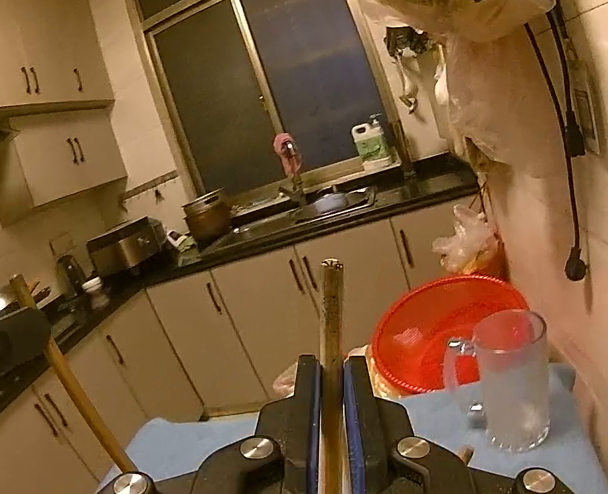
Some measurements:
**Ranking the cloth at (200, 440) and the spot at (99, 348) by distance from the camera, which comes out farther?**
Of the pair the cloth at (200, 440) and the spot at (99, 348), the one farther out is the spot at (99, 348).

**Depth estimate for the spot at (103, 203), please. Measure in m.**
The spot at (103, 203) sits 2.2 meters from the camera.

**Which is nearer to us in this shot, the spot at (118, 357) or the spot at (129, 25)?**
Of the spot at (118, 357) and the spot at (129, 25), the one in front from the camera's view is the spot at (118, 357).

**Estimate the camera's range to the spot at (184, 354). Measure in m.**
The estimated depth of the spot at (184, 354) from the camera is 1.8 meters.

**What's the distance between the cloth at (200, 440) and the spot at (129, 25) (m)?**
The vector from the cloth at (200, 440) to the spot at (129, 25) has a length of 2.2 meters.

